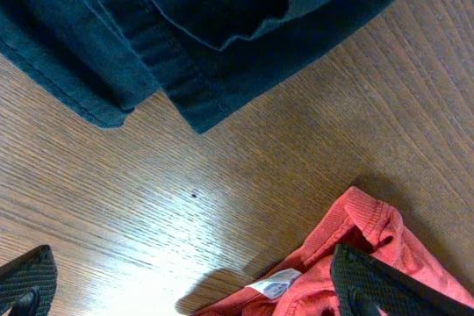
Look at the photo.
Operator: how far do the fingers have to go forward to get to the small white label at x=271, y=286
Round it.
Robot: 7 cm from the fingertips.
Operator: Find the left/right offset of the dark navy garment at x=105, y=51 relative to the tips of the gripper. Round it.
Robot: My estimate is 3 cm to the left.
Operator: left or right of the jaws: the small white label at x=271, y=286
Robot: right
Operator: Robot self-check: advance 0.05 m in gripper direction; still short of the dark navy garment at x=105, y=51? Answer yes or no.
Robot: no
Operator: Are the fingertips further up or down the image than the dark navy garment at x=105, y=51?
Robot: In the image, the fingertips appear further down.
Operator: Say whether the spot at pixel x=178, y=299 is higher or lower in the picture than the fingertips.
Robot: In the picture, the spot at pixel x=178, y=299 appears lower than the fingertips.
